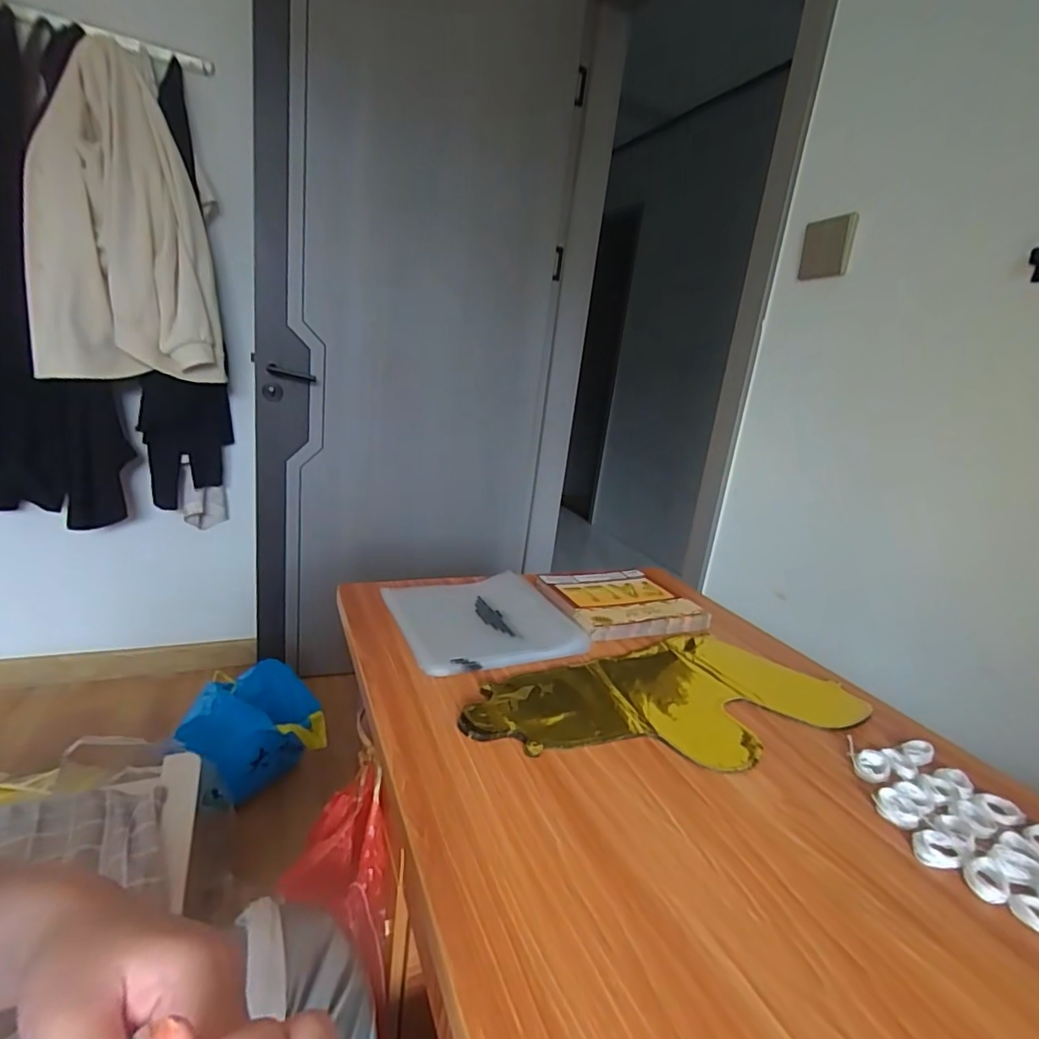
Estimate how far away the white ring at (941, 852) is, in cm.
41.9
